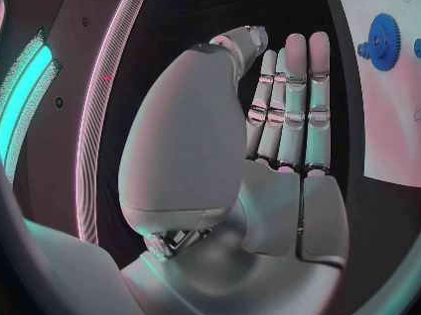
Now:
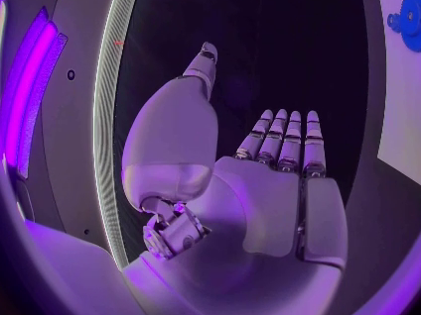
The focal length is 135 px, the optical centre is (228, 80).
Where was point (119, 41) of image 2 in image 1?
[109, 77]
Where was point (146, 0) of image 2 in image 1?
[138, 40]
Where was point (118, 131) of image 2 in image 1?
[103, 169]
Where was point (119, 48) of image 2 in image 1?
[109, 84]
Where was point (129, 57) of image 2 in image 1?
[118, 95]
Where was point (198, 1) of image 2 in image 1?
[187, 46]
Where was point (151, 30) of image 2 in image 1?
[141, 70]
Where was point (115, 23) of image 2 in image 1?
[107, 58]
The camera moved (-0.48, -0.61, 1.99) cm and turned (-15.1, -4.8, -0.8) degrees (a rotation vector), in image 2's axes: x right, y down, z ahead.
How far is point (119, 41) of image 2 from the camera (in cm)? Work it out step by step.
Same point in image 1: (109, 77)
Lens distortion: too large to triangulate
Estimated depth ≈ 106.8 cm
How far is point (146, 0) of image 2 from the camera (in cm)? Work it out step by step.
Same point in image 1: (138, 40)
Lens distortion: too large to triangulate
Estimated depth ≈ 101.0 cm
